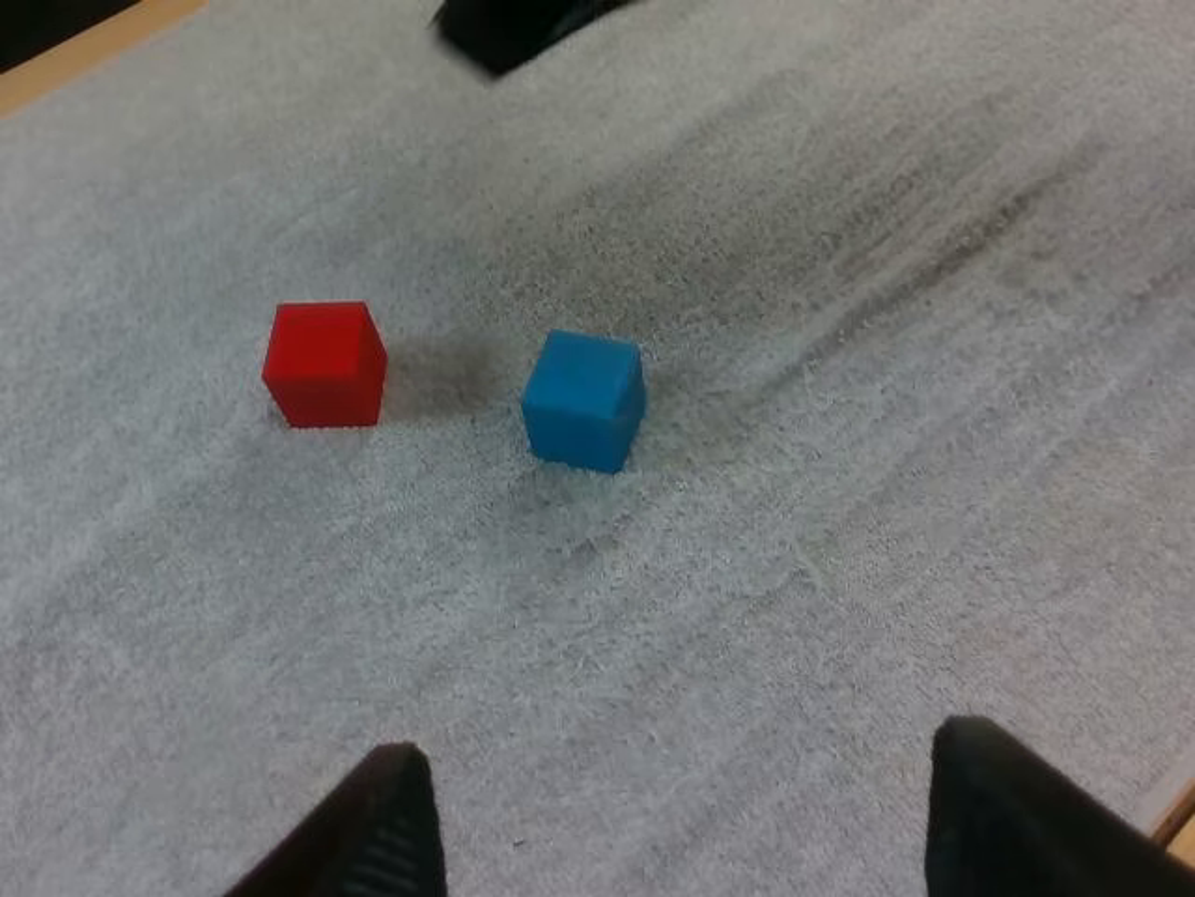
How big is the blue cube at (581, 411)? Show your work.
True span ~ 5.6 cm
Edge pixels: (572, 465), (595, 335)
Span in the image = sqrt((595 - 572)**2 + (465 - 335)**2) = 132 px
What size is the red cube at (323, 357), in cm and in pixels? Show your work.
True span ~ 5.3 cm
Edge pixels: (322, 304), (325, 427)
Span in the image = sqrt((325 - 322)**2 + (427 - 304)**2) = 123 px
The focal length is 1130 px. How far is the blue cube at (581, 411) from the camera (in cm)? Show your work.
Distance from the camera = focal length * true span / span in the image = 1130 * 5.6 / 132 = 47.9 cm
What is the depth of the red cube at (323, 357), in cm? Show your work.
Distance from the camera = focal length * true span / span in the image = 1130 * 5.3 / 123 = 48.7 cm
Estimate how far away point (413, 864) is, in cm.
10.1
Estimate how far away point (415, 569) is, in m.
0.458
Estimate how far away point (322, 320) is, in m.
0.478
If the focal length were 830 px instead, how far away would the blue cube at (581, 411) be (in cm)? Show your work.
Distance from the camera = focal length * true span / span in the image = 830 * 5.6 / 132 = 35.2 cm
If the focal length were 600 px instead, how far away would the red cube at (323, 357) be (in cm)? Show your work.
Distance from the camera = focal length * true span / span in the image = 600 * 5.3 / 123 = 25.9 cm
